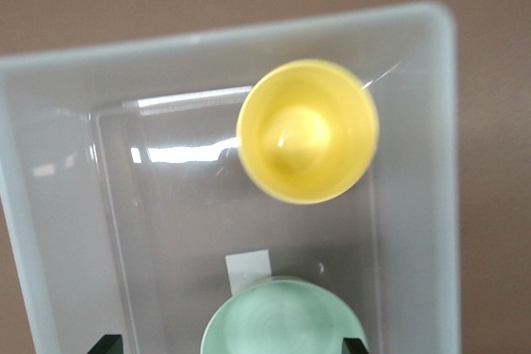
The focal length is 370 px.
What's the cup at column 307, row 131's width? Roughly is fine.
8 centimetres
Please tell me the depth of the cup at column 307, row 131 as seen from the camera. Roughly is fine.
28 centimetres
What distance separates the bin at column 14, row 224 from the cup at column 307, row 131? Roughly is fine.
20 centimetres
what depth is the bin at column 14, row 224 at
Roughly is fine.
20 centimetres
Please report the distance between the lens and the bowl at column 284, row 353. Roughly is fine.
31 centimetres
